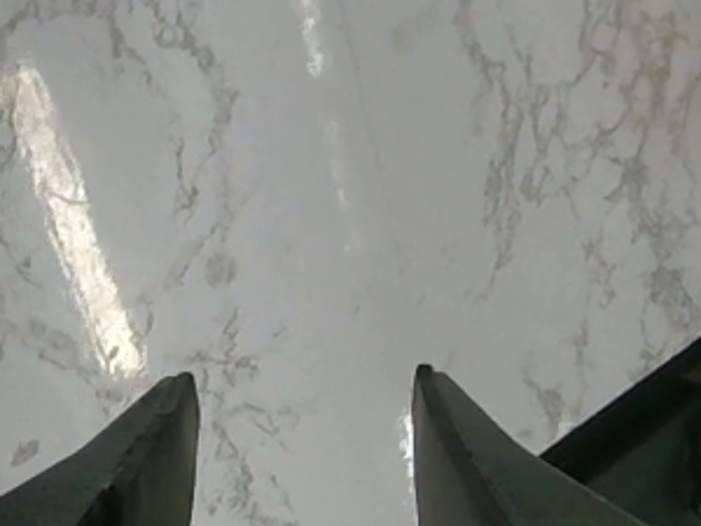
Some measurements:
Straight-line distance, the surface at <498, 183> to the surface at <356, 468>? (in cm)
14.1 centimeters
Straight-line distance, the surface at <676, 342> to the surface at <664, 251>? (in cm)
5.8 centimeters
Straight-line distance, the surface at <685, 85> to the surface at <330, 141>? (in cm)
22.4 centimeters
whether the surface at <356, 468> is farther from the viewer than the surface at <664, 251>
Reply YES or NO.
NO
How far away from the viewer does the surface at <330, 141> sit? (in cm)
35.5 centimeters
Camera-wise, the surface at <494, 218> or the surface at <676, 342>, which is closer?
the surface at <494, 218>
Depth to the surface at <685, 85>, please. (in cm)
48.0 centimeters
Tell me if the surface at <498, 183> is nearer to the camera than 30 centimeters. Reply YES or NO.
NO
